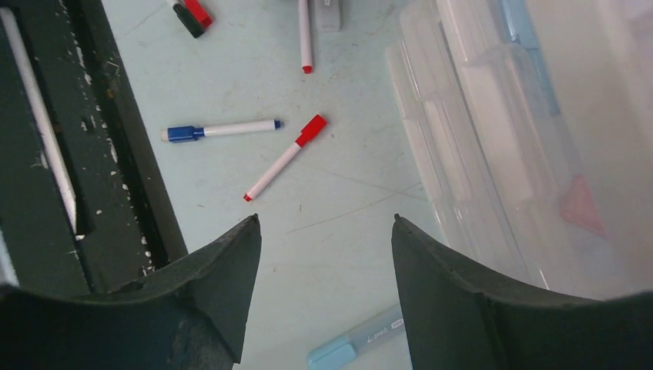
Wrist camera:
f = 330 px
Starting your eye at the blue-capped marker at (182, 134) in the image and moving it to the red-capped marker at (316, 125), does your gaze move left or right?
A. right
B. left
A
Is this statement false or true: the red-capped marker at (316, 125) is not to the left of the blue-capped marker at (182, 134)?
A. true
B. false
A
